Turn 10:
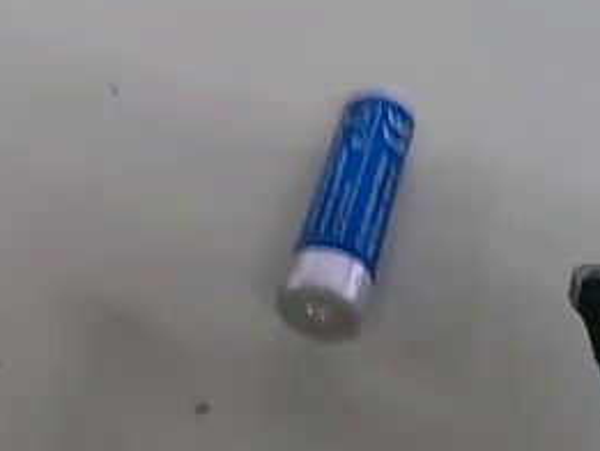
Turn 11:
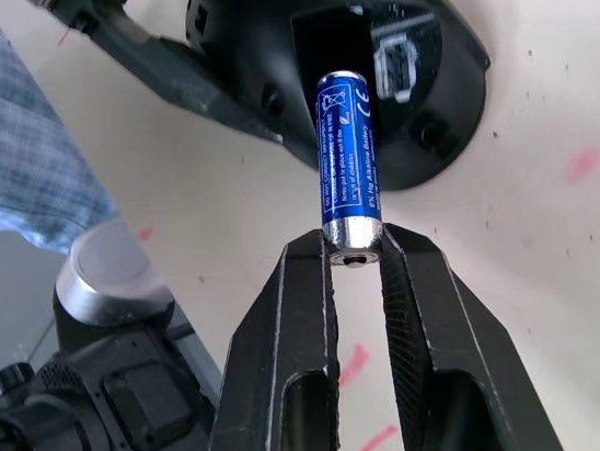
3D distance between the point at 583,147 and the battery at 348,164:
0.064 meters
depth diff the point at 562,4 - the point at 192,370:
-0.217 meters
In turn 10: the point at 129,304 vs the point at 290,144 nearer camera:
The point at 129,304
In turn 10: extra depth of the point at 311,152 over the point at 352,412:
0.034 meters
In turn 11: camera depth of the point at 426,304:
0.067 meters
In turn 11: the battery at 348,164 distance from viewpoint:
0.103 meters
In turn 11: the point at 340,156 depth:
0.104 meters
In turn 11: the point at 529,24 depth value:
0.116 meters
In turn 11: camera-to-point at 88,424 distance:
0.265 meters
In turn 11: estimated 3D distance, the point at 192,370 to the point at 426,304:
0.298 meters
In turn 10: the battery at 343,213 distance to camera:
0.154 meters
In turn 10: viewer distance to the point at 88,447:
0.129 meters
